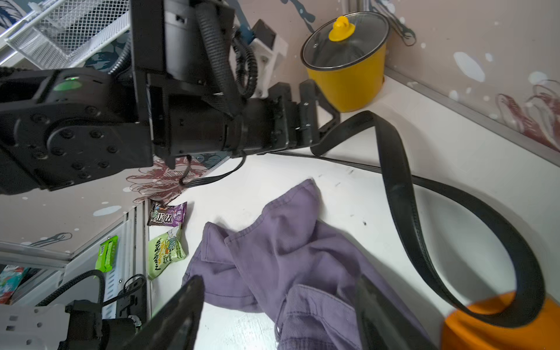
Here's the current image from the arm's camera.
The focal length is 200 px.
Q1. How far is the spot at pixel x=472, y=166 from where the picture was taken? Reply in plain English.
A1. From the look of it, the spot at pixel x=472, y=166 is 317 millimetres from the camera.

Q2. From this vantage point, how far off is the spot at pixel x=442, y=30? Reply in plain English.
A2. The distance from the camera to the spot at pixel x=442, y=30 is 358 millimetres.

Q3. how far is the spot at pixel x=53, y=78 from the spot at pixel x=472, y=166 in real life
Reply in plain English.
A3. The straight-line distance between the spot at pixel x=472, y=166 and the spot at pixel x=53, y=78 is 508 millimetres.

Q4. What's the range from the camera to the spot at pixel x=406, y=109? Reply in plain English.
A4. From the lens, the spot at pixel x=406, y=109 is about 411 millimetres away.

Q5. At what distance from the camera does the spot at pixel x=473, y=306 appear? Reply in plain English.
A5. Looking through the camera, the spot at pixel x=473, y=306 is about 242 millimetres away.

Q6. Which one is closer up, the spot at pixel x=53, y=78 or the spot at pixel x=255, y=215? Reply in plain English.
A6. Comparing how far the spot at pixel x=53, y=78 and the spot at pixel x=255, y=215 are from the camera, the nearer is the spot at pixel x=53, y=78.

